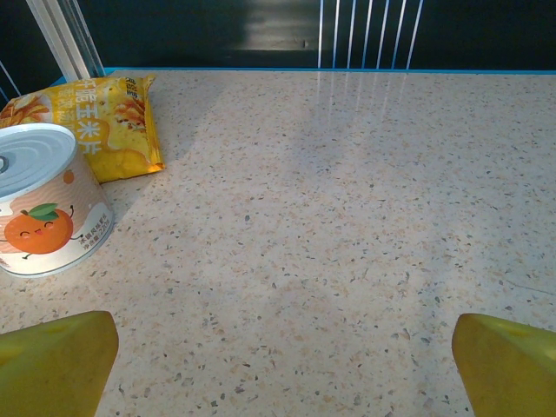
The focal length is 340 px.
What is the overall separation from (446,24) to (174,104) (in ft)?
1.063

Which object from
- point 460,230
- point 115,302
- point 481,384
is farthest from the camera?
point 460,230

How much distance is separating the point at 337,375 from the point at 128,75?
0.422m

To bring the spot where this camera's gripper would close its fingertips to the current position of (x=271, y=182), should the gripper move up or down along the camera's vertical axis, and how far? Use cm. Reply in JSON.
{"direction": "up", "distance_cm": 5.4}

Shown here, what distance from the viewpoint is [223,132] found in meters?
0.314

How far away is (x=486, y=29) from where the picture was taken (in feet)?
1.271

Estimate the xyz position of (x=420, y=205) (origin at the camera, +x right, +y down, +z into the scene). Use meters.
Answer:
(0.099, -0.002, 0.235)

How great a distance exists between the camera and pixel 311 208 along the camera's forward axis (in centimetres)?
23.8

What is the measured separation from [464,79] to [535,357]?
38.5cm

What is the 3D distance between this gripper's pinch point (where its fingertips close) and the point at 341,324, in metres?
0.092

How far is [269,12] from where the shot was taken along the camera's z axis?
1.317ft

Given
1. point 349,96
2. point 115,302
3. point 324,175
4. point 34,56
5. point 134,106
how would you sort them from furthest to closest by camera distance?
point 34,56
point 349,96
point 134,106
point 324,175
point 115,302

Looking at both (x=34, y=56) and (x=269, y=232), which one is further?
(x=34, y=56)

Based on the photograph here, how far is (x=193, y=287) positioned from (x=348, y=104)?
9.53 inches

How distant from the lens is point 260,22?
41.0cm

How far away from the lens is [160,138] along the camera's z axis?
0.311 meters

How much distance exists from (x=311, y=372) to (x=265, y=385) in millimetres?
22

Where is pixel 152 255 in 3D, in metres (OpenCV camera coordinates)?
(-0.079, 0.030, 0.214)

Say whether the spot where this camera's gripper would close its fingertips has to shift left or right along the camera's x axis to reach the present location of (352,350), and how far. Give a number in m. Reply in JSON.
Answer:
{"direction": "right", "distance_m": 0.035}

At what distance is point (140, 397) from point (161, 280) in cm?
6.4

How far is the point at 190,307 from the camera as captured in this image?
0.613 ft

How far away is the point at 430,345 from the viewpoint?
16.6cm

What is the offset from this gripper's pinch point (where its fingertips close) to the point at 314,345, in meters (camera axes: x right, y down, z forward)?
(0.017, 0.034, 0.075)

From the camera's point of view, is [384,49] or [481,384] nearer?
[481,384]

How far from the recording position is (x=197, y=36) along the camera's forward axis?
0.431 metres

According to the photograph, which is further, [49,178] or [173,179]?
[173,179]

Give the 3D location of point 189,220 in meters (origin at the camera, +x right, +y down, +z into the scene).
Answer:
(-0.061, 0.008, 0.234)
